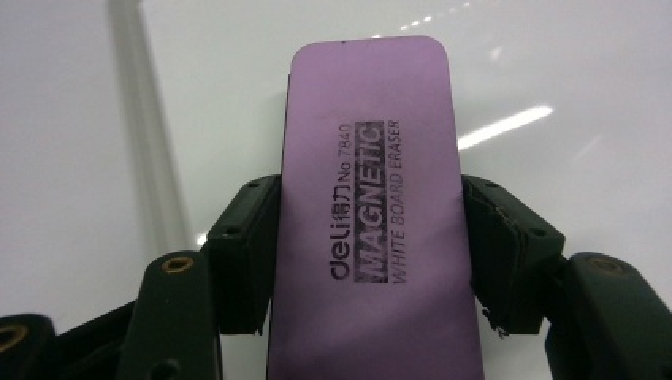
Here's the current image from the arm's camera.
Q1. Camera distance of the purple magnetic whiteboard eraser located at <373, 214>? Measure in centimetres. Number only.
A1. 8.4

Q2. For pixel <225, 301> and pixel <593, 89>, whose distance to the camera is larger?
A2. pixel <593, 89>

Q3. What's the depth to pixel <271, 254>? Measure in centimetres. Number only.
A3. 8.1

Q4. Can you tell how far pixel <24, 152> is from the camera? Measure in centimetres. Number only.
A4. 17.0

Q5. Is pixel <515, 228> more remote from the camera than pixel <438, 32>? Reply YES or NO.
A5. NO

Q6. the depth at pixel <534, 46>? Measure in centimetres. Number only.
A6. 14.0

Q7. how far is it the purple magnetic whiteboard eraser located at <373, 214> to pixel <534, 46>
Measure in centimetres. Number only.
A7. 11.2

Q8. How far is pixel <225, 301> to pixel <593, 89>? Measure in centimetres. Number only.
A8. 14.7

